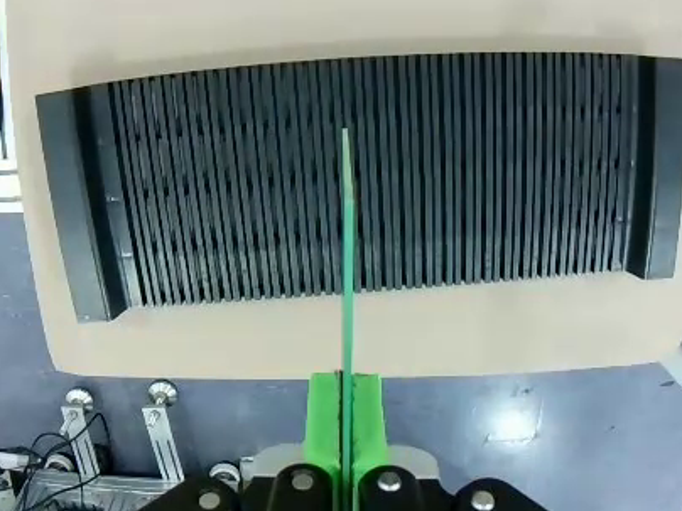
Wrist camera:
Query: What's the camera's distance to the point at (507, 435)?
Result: Roughly 165.1 centimeters from the viewpoint.
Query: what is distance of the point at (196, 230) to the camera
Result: Estimated at 44.5 centimeters.
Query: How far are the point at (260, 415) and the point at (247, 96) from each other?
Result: It comes to 127.8 centimeters.
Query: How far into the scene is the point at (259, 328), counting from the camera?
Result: The depth is 49.7 centimeters.
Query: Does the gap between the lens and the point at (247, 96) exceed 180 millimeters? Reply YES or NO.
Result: YES
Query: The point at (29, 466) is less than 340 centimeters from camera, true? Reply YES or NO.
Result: YES
